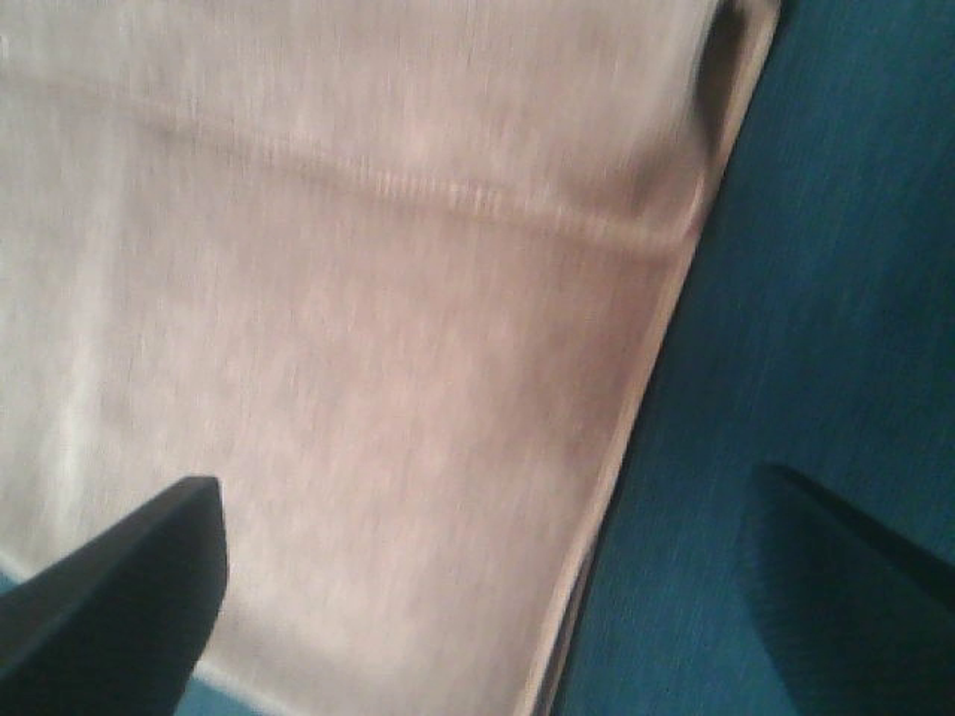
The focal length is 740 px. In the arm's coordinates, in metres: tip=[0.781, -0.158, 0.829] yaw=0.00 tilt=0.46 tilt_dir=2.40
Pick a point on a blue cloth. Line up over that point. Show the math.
Blue cloth: at (808, 358)
Going straight down, the gripper lands at: (567, 442)
Error right in the picture: about 0.054 m
Error up in the picture: about 0.023 m
Picture right, in the arm's axes = (cos(yaw), sin(yaw)) = (cos(0.00), sin(0.00)) = (1.000, 0.000)
Picture up, in the arm's axes = (-sin(yaw), cos(yaw)) = (0.000, 1.000)
Move = error right * picture right + error up * picture up = 0.054 * (1.000, 0.000) + 0.023 * (0.000, 1.000) = (0.054, 0.023) m
Goal = tip + move = (0.781, -0.158) + (0.054, 0.023) = (0.835, -0.135) m
Length of the move = sqrt(0.054^2 + 0.023^2) = 0.059 m
Lined up already (within 0.02 m)? 0.059 >= 0.02, so no
